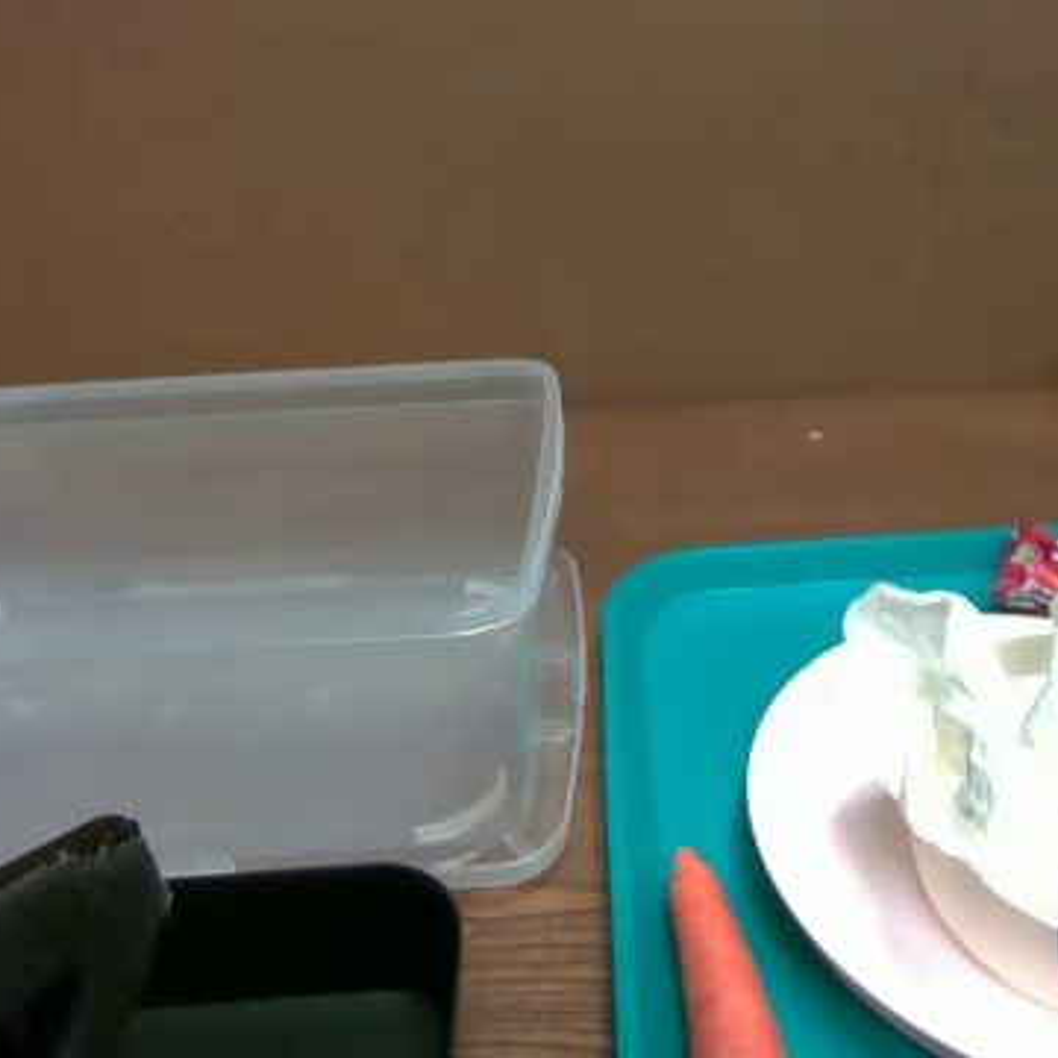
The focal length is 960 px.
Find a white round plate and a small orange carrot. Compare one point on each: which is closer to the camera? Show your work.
White round plate: at (824, 812), depth ~ 30.0 cm
Small orange carrot: at (724, 997), depth ~ 23.5 cm
Compare the depths: 23.5 < 30.0
Closer to the camera: small orange carrot
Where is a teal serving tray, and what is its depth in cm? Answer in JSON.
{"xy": [724, 612], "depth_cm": 40.7}
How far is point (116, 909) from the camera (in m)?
0.088
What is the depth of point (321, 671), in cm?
25.5
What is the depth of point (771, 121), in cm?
53.0
